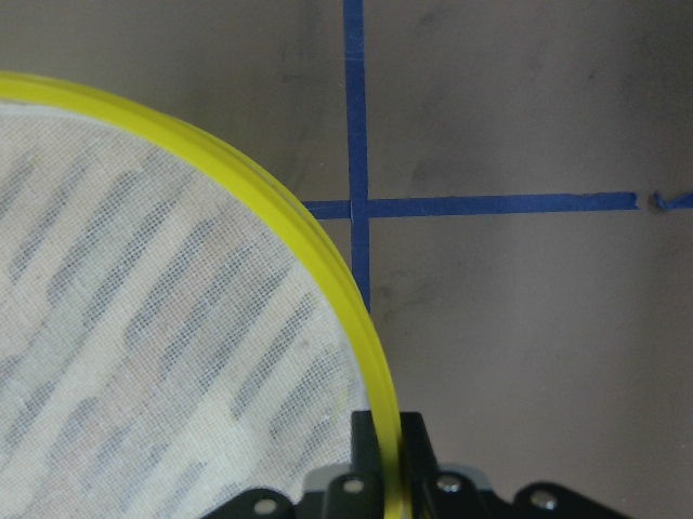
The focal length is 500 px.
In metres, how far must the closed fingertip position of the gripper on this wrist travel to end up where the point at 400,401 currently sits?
0.139

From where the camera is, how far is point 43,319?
15.9 cm

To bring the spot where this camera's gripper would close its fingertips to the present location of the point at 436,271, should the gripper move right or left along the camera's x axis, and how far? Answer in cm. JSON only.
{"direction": "right", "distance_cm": 3.6}

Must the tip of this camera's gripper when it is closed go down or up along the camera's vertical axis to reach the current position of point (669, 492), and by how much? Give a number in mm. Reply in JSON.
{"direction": "down", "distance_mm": 91}

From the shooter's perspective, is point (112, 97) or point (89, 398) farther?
point (89, 398)

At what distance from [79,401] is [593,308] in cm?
26.1

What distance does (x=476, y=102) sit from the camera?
10.35 inches

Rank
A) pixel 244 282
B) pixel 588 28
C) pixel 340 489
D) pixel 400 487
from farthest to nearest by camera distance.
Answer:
pixel 588 28
pixel 244 282
pixel 400 487
pixel 340 489

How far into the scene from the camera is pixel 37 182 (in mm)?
150

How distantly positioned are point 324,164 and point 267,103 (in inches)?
1.67

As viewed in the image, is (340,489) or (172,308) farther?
(172,308)

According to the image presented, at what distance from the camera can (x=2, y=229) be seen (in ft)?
0.503

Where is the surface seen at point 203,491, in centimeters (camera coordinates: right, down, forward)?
(-5.1, 8.0, 16.9)

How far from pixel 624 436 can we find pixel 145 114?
0.319 meters

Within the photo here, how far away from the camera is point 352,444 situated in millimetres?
137

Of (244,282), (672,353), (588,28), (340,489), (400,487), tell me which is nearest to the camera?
(340,489)

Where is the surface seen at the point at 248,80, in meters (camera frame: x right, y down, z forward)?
(-0.053, -0.090, 0.255)

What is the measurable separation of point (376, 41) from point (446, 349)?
173 mm

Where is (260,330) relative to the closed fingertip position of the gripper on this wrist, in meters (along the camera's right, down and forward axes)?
(-0.041, -0.036, 0.004)

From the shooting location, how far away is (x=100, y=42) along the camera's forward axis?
24.9cm

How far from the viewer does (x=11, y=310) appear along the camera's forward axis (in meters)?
0.158

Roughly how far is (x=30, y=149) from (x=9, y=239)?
2.9 cm

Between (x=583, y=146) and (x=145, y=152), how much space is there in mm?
224

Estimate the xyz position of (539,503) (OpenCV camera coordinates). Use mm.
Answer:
(39, 51, 104)

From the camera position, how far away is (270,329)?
0.534ft

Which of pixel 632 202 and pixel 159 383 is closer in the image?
pixel 159 383

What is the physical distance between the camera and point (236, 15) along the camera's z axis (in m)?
0.249
